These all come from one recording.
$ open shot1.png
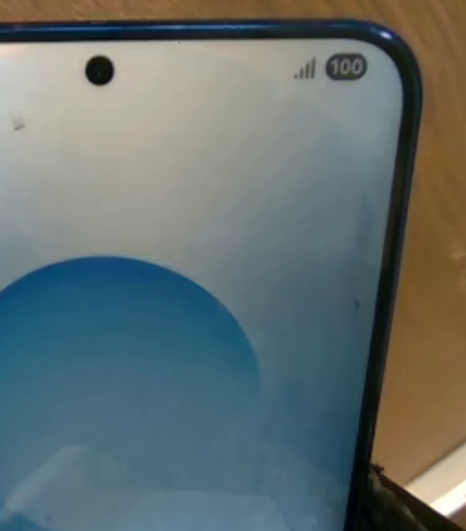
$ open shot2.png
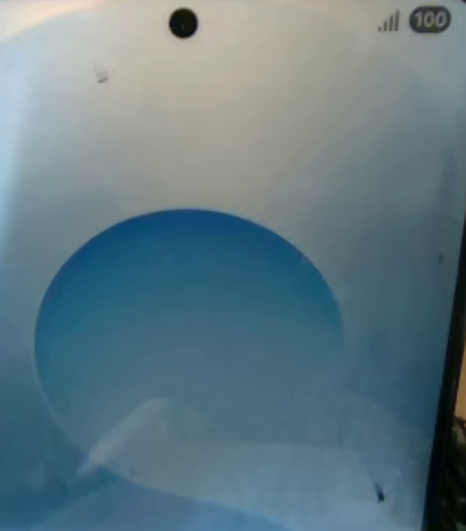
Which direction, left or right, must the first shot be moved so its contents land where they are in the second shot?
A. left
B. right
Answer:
B
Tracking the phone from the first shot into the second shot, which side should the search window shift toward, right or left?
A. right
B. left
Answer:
A
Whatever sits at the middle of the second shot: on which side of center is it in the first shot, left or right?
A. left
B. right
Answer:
A
